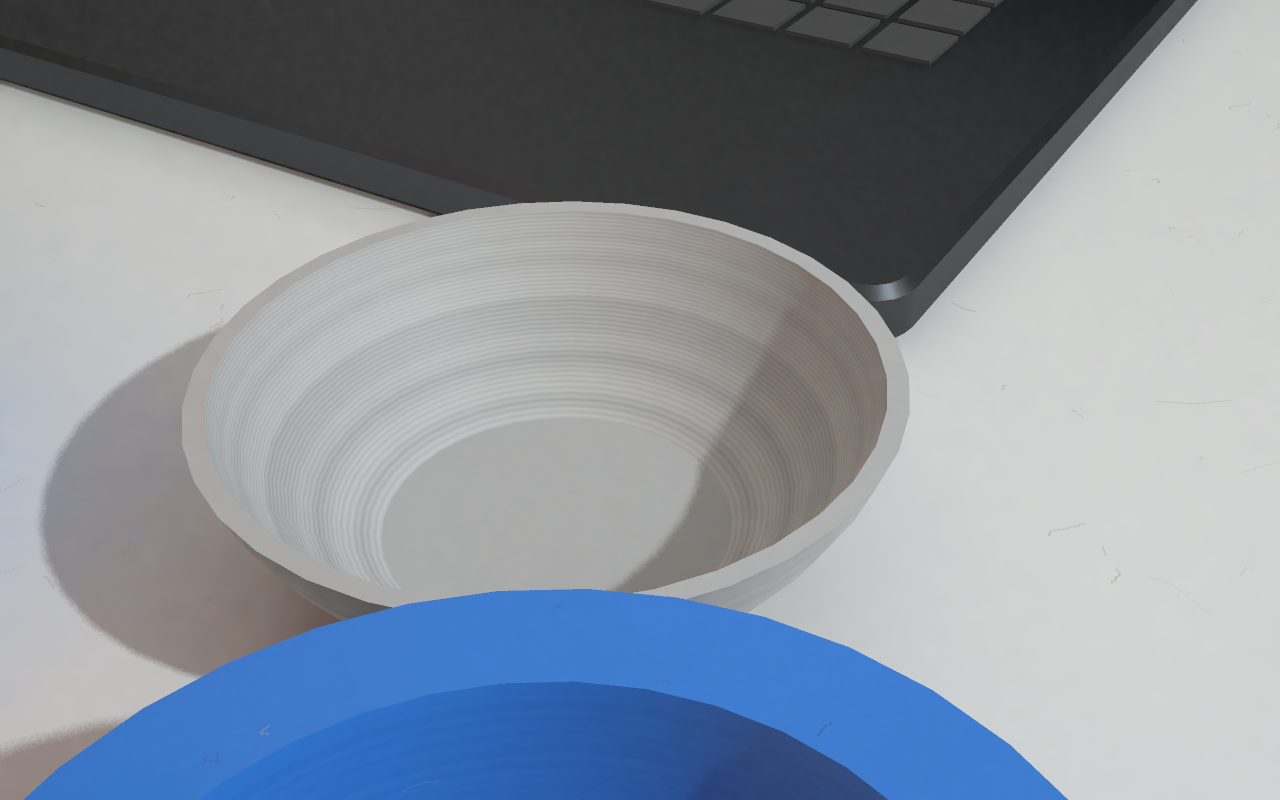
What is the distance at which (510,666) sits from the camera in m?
0.147

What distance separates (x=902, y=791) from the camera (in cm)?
13.4

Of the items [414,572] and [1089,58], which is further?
[1089,58]

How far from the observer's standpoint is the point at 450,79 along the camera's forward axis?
0.341 m

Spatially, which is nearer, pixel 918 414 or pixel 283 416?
pixel 283 416

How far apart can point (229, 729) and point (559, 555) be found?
8.9 centimetres

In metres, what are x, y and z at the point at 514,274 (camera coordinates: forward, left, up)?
(0.256, 0.020, 0.020)

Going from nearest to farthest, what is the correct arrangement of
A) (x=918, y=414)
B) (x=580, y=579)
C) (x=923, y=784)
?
(x=923, y=784) < (x=580, y=579) < (x=918, y=414)

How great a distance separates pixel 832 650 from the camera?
14.8 centimetres

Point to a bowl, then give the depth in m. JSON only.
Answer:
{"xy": [546, 410], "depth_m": 0.254}

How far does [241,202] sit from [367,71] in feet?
0.145

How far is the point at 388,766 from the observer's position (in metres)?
0.148

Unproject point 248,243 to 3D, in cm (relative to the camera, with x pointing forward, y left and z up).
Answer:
(30.9, 7.6, 3.0)

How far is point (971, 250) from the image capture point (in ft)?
0.965

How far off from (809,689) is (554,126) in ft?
0.650

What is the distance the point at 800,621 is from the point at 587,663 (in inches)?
3.08

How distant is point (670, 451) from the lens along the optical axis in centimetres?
24.6

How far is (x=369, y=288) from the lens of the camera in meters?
0.247
